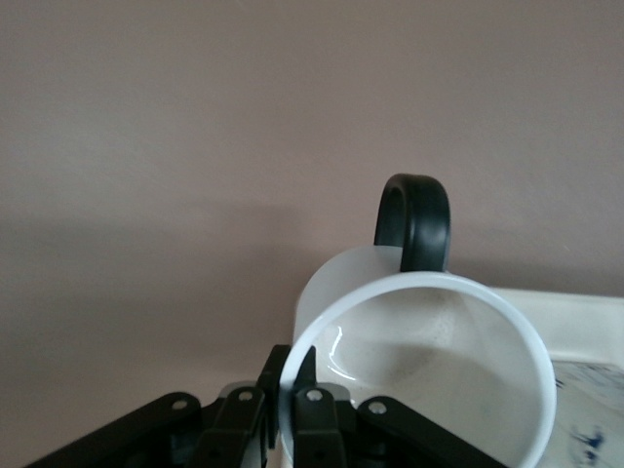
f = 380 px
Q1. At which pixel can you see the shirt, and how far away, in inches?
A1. not found

Q2. Locate a handle and estimate the distance from the camera (inches).
A2. (414, 219), 4.9in

Q3. camera to point (419, 450) distance pls
Measure in inches. Just the number.
A3. 3.7

